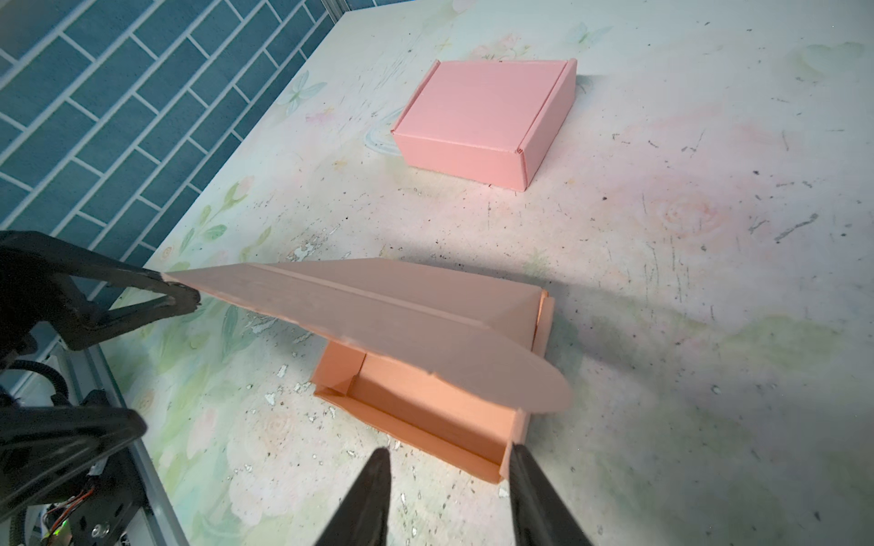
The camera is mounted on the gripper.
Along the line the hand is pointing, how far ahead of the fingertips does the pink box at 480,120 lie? 25.3 centimeters.
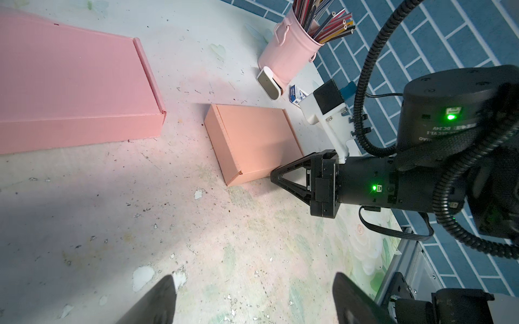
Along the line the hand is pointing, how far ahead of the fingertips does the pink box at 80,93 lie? 12.7 centimeters.
